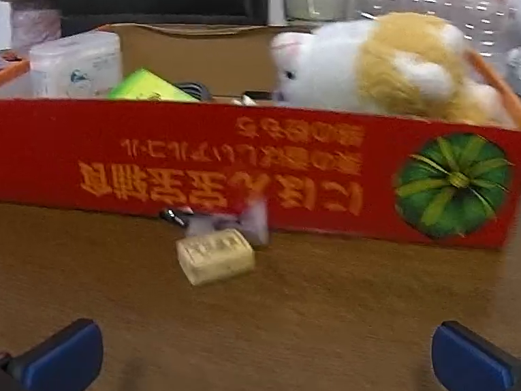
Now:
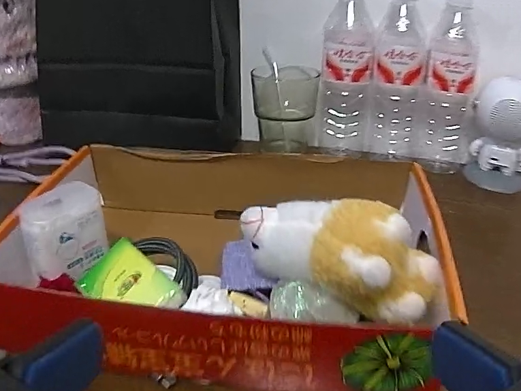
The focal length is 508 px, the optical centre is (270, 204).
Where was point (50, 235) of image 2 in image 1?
[61, 69]
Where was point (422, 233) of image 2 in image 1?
hidden
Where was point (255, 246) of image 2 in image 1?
[290, 75]
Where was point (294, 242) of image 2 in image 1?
[336, 58]
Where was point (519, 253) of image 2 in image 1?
out of view
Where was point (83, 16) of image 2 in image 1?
out of view
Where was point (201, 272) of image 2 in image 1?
hidden
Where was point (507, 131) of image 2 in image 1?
out of view
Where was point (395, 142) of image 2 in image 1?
hidden
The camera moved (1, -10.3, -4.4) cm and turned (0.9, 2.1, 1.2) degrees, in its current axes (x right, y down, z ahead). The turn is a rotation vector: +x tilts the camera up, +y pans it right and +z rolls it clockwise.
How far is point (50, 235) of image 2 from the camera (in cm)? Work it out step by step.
Match in image 1: (61, 69)
Lens distortion: too large to triangulate
Depth ≈ 34.7 cm
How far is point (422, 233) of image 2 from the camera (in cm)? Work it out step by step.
Match in image 1: hidden, so can't triangulate
Depth ≈ 40.8 cm
